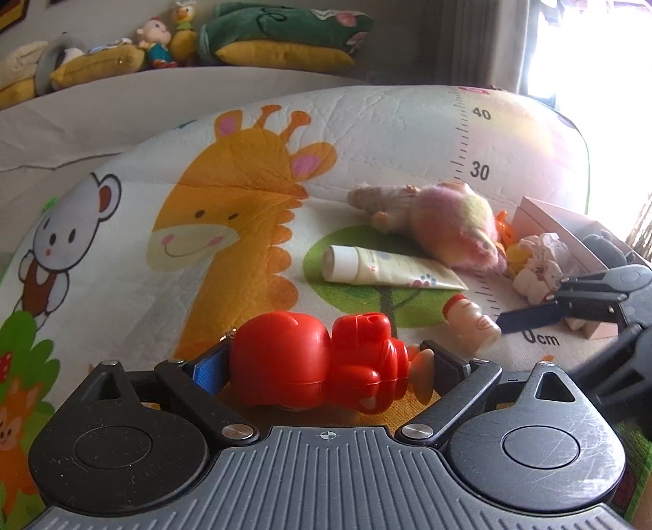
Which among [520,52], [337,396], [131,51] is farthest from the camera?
[131,51]

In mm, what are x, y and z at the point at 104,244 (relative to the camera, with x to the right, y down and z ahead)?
(-299, -34, 331)

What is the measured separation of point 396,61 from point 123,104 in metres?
1.001

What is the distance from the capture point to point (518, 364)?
184mm

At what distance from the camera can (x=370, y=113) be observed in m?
0.364

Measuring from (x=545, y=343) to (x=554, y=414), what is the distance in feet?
0.649

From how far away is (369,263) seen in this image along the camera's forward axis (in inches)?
8.79

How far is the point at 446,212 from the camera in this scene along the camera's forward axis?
251mm

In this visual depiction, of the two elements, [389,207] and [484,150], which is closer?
[389,207]

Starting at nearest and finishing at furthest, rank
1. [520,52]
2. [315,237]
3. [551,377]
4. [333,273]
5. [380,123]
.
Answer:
[551,377]
[333,273]
[315,237]
[380,123]
[520,52]

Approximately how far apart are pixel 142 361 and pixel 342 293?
0.154 meters

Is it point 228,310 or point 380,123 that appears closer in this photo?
point 228,310

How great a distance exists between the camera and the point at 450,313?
19.8 centimetres

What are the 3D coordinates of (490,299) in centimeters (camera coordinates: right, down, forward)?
(14.9, 2.7, 24.9)

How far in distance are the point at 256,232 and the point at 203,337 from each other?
13.4cm

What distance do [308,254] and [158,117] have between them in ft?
2.898

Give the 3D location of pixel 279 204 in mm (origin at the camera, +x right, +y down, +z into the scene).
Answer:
(-56, -77, 351)

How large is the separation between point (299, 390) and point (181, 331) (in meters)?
0.120

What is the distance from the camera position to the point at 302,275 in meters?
0.235

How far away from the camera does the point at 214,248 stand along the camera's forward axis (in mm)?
284

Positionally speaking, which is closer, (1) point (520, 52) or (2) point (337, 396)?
(2) point (337, 396)

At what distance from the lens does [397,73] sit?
3.172 ft

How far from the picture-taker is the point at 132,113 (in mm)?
756
